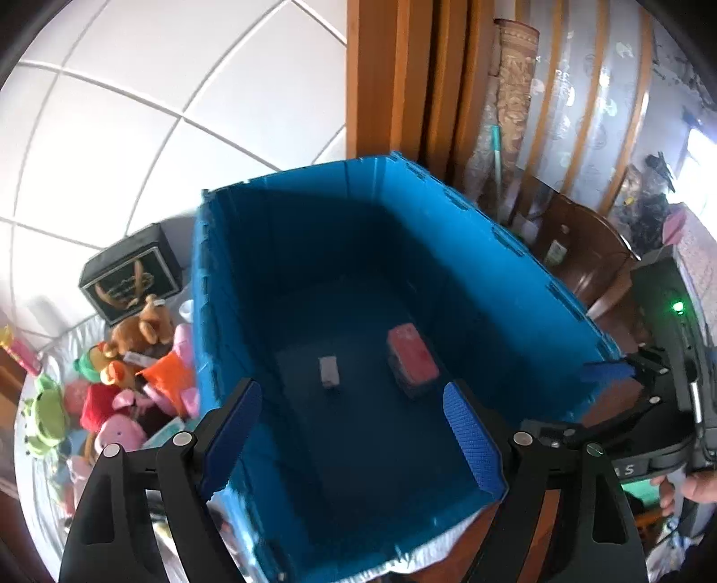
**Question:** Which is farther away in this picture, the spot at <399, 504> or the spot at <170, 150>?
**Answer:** spot at <170, 150>

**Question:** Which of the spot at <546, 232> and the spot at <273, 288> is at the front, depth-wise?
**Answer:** spot at <273, 288>

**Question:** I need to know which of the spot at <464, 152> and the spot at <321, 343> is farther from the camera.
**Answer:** spot at <464, 152>

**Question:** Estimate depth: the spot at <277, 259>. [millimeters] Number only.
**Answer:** 598

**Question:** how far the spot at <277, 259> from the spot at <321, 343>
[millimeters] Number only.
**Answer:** 209

